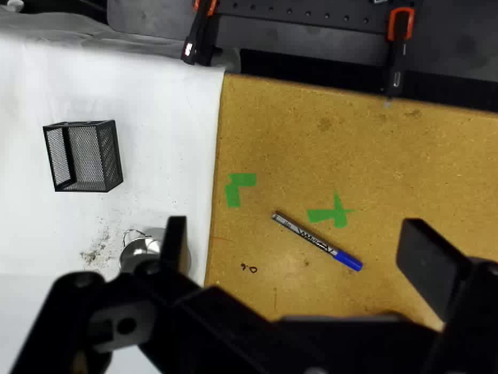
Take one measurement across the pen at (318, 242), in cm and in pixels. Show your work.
Real span ≈ 16.4 cm
Opposite edges: (272, 215), (361, 268)
Apparent span = √((361 - 272)² + (268 - 215)²) = 104 px
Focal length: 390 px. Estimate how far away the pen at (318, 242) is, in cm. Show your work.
Depth = focal length · real span / apparent span = 390 · 16.4 / 104 = 61.5 cm
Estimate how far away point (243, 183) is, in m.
0.645
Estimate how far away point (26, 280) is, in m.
0.815
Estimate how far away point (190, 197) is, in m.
0.676
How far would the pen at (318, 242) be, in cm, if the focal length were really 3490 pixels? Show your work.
Depth = focal length · real span / apparent span = 3490 · 16.4 / 104 = 550.3 cm
